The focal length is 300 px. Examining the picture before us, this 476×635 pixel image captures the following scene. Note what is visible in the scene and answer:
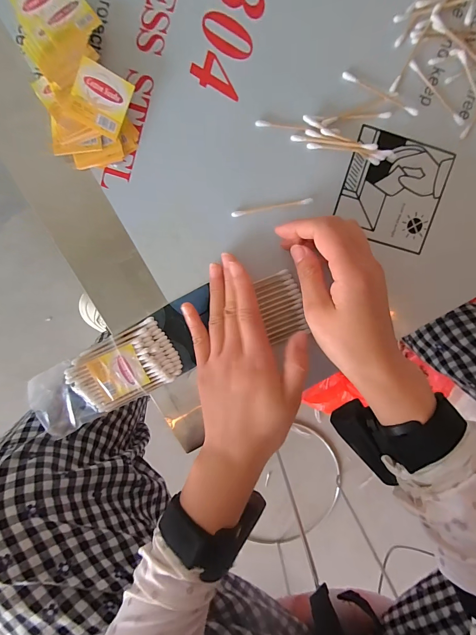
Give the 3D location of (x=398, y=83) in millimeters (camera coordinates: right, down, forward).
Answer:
(136, -198, 257)

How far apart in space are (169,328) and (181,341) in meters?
0.016

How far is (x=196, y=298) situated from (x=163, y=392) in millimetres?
94

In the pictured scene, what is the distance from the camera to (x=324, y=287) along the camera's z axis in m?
0.225

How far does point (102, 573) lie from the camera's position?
25.9 cm

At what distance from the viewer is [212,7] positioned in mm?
245

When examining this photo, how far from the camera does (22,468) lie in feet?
0.924

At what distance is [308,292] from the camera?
0.755 ft

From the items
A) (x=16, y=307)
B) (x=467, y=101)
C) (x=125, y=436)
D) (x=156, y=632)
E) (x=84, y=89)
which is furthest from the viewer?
(x=16, y=307)

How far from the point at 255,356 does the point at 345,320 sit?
2.78 inches

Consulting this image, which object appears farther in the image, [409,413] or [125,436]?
[125,436]

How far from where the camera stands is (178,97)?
25.3cm

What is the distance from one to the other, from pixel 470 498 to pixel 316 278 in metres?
0.174

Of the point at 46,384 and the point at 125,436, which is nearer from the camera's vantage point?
the point at 46,384

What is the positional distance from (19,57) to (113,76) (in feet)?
0.269

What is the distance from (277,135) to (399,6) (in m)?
0.141

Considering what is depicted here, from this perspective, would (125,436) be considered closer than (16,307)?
Yes

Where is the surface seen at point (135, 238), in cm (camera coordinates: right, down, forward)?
(-9.0, -6.9, 26.4)

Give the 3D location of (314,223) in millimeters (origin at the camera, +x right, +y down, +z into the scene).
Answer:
(55, -68, 218)

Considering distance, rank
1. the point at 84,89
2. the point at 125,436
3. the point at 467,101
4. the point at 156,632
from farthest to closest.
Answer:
the point at 125,436, the point at 467,101, the point at 84,89, the point at 156,632

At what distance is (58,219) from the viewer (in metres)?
0.255

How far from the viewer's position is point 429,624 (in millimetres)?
303

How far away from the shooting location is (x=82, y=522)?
0.916 feet
